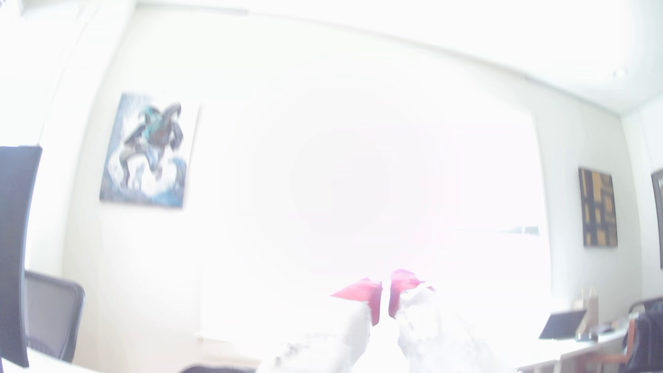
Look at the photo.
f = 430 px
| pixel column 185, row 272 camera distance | 1.59 meters. |
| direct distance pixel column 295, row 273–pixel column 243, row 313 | 0.27 meters. |
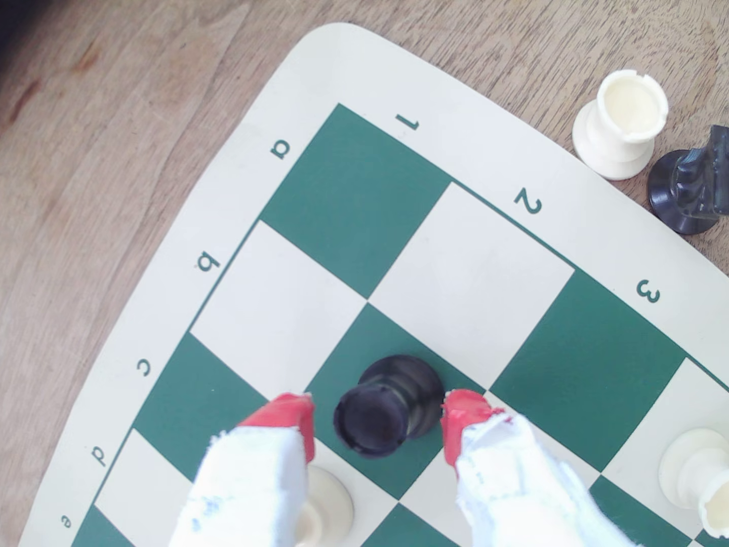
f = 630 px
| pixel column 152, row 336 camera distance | 0.17 meters. |
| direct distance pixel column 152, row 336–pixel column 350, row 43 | 0.10 meters. |
